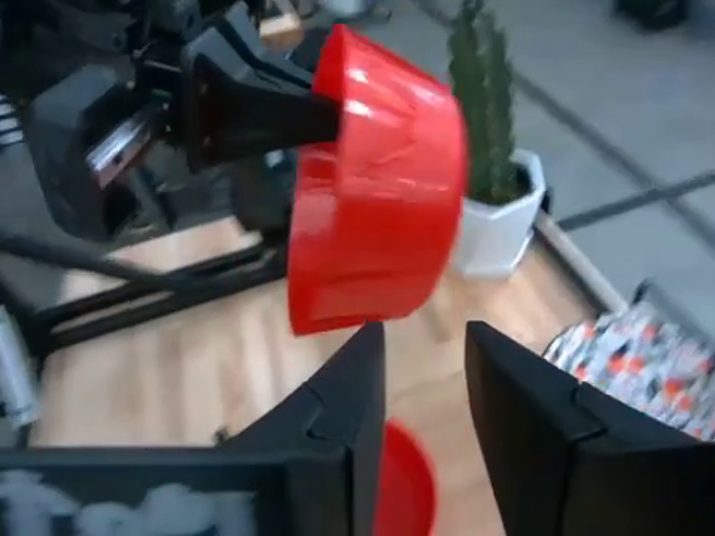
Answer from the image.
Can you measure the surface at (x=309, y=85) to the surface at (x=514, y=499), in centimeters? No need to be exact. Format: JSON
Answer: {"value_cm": 18}
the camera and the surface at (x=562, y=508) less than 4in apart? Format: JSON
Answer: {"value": true}
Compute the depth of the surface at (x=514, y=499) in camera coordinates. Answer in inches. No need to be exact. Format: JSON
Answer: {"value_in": 3}
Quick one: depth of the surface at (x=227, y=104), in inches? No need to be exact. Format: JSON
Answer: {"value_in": 8}
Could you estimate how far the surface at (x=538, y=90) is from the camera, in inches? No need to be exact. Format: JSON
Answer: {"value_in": 96}
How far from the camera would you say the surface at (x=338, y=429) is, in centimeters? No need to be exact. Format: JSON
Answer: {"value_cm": 6}
